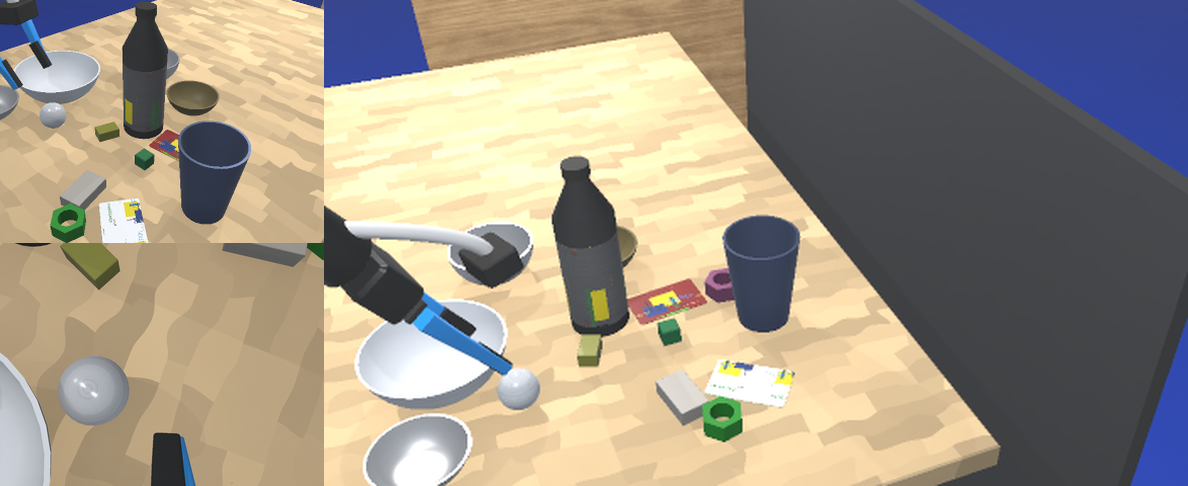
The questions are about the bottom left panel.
Is the ball within a radius of 3 inches around the gripper fingertips? True or false? true
How far forward is the block near (92, 261), measured from the fingertips along where the gripper points? 4.7 inches
am I lined up on the block near (92, 261) to within 1.7 inches
True or false? false
